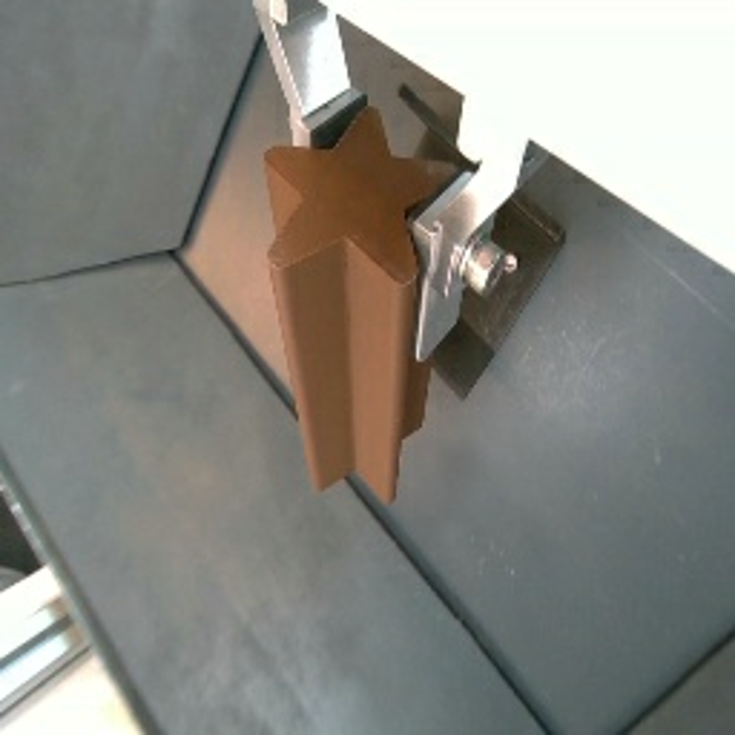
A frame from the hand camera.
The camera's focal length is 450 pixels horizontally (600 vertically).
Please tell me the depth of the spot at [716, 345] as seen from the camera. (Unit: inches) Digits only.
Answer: 11.1
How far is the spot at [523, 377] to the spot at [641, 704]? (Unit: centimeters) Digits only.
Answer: 19.7
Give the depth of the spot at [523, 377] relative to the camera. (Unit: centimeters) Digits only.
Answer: 33.4
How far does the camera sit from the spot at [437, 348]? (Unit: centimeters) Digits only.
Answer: 32.9
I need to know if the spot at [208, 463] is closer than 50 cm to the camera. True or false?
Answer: true
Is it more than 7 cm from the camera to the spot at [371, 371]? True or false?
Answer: true
